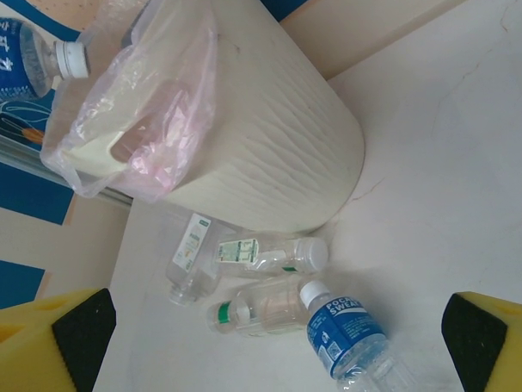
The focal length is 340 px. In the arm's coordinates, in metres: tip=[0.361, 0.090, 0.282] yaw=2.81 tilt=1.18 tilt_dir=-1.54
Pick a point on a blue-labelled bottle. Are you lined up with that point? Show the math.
Blue-labelled bottle: pixel (21, 60)
Where the gripper would land if lowered vertically: (501, 371)
Offset right in the image ≈ -0.197 m
Offset up in the image ≈ 0.202 m
Image right, in the arm's axes = (cos(yaw), sin(yaw)) = (cos(2.81), sin(2.81)) = (-0.946, 0.326)
Image up, in the arm's axes = (-sin(yaw), cos(yaw)) = (-0.326, -0.946)
Move = offset right · image right + offset up · image up = -0.197 · (-0.946, 0.326) + 0.202 · (-0.326, -0.946) = (0.121, -0.255) m
New position = tip + move = (0.361, 0.090) + (0.121, -0.255) = (0.482, -0.165) m
Distance to move = √(0.121² + (-0.255)²) = 0.282 m
Lined up (within 0.02 m)? 0.282 ≥ 0.02, so no
